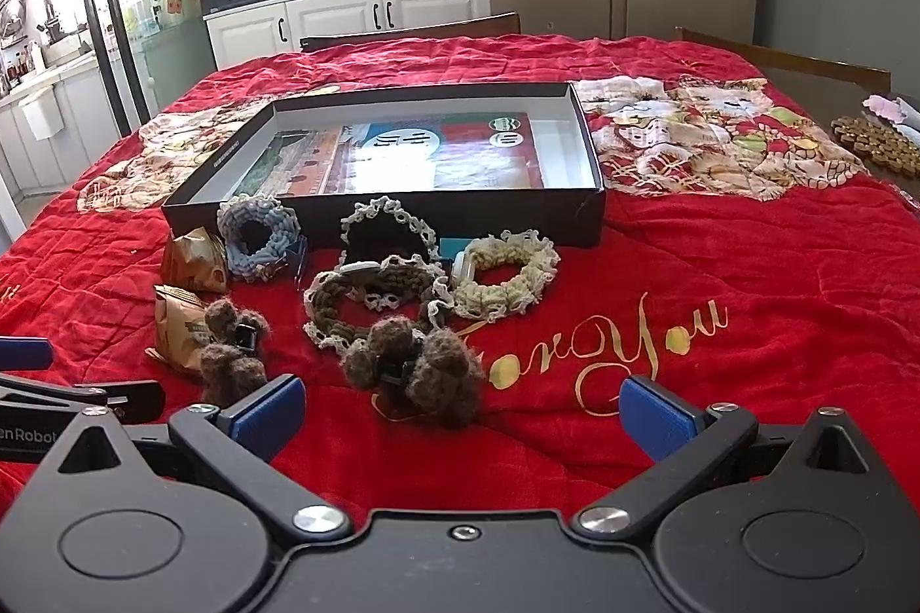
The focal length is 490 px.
What's the minimum gripper opening that fits around the brown fuzzy clip seen at (432, 377)? Answer in a sentence.
For the brown fuzzy clip seen at (432, 377), the width is 0.059 meters.
closer one? the brown fuzzy clip seen at (432, 377) / the cloth seen at (792, 303)
Answer in a sentence.
In this photo, of the brown fuzzy clip seen at (432, 377) and the cloth seen at (792, 303), the one closer to the camera is the brown fuzzy clip.
